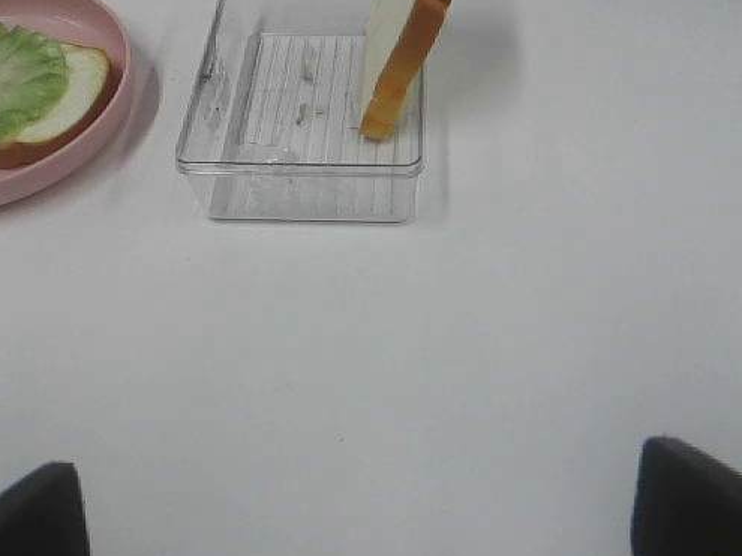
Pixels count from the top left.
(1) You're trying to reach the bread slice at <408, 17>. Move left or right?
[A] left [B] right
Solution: B
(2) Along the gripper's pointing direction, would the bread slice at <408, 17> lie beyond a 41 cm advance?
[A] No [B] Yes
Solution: A
